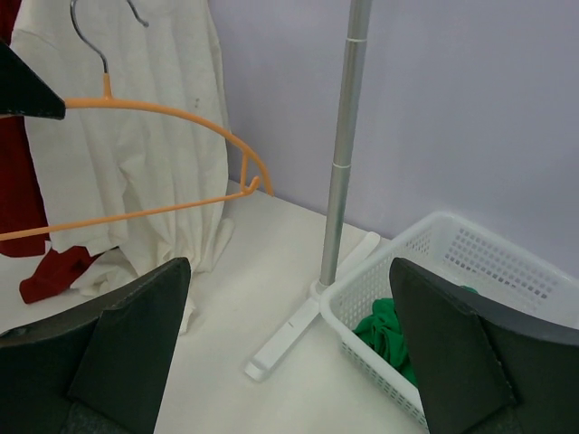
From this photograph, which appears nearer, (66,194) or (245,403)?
(66,194)

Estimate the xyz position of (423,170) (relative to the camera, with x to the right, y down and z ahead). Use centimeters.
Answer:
(23.0, -8.9, 62.3)

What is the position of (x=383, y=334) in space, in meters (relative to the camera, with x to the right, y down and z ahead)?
(0.109, 0.138, 0.427)

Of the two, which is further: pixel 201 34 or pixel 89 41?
pixel 201 34

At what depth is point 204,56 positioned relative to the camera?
1.970ft

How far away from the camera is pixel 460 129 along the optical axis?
0.558 m

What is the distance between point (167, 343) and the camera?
124 millimetres

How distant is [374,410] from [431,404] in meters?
0.400

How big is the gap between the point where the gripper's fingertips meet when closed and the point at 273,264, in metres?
0.503

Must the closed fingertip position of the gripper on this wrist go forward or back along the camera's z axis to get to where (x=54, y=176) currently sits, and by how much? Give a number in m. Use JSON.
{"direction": "forward", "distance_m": 0.199}

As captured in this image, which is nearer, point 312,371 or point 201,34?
point 312,371

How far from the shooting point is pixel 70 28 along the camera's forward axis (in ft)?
1.117

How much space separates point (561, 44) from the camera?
1.471 feet

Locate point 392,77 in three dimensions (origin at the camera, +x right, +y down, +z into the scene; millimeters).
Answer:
(158, -230, 564)

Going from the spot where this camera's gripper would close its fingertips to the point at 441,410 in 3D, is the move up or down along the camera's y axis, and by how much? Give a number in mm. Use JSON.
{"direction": "down", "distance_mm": 35}

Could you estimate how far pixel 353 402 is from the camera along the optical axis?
46.2cm

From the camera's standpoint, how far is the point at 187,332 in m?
0.525

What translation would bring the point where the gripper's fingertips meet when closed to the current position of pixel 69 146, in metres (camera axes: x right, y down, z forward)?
(-0.221, -0.094, 0.200)

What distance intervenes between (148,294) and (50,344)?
44mm

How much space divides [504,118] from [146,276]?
22.33 inches

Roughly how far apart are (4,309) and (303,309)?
0.451m

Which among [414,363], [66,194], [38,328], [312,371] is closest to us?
[38,328]

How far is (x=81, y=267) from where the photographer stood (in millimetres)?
546

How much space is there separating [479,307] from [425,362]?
0.032 metres

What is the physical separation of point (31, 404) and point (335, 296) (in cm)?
42.8

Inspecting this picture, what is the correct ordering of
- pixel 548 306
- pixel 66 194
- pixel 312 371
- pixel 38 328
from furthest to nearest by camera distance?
1. pixel 548 306
2. pixel 312 371
3. pixel 66 194
4. pixel 38 328

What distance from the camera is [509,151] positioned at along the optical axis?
21.30 inches
